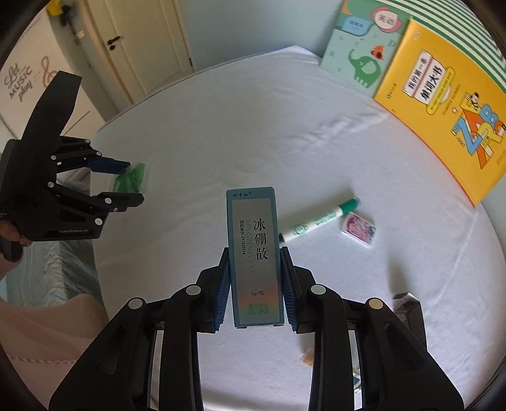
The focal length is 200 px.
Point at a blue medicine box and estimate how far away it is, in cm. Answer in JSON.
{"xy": [255, 252], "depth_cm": 10.9}
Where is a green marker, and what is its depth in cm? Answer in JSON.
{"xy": [319, 219], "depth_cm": 22.3}
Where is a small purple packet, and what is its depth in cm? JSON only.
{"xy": [358, 228], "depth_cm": 21.5}
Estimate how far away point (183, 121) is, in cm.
34.1
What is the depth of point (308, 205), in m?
0.24
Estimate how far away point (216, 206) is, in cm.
25.2
